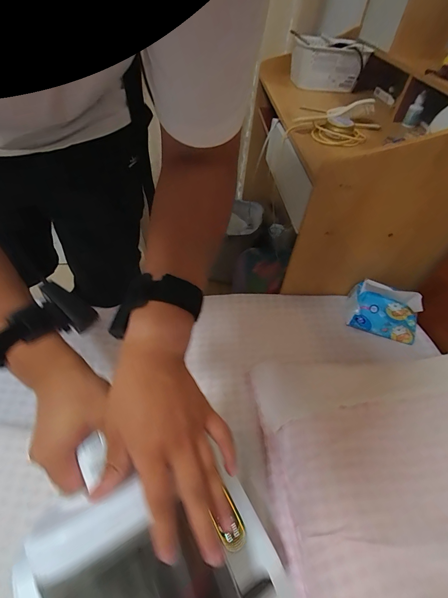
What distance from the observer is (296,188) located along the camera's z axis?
1.843 ft

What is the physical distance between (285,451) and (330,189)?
41.5 centimetres

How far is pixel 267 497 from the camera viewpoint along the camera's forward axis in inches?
17.17

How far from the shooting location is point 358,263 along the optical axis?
0.63 meters

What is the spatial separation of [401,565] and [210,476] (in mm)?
261

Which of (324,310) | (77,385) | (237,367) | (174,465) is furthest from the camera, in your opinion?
(324,310)

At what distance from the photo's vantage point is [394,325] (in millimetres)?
609

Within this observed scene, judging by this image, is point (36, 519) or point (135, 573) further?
point (36, 519)

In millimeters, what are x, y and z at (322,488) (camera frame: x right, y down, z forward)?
(124, 238, 375)

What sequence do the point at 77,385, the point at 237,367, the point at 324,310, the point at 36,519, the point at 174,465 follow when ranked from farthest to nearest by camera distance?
1. the point at 324,310
2. the point at 237,367
3. the point at 36,519
4. the point at 77,385
5. the point at 174,465

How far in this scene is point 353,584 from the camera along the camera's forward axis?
315 millimetres

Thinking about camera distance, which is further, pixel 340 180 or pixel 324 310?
pixel 324 310

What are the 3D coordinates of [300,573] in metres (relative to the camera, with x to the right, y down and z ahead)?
(0.096, 0.349, 0.379)

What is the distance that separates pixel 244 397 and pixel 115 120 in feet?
1.59

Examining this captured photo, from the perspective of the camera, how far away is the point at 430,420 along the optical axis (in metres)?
0.42

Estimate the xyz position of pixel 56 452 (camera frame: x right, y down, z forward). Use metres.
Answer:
(-0.152, 0.139, 0.270)

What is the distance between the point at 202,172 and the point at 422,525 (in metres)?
0.48

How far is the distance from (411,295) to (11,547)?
2.436ft

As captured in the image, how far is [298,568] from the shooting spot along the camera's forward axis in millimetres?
382

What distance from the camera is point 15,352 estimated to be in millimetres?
286

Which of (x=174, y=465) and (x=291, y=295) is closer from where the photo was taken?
(x=174, y=465)

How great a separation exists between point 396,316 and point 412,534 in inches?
14.77

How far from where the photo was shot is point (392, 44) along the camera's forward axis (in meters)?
0.74
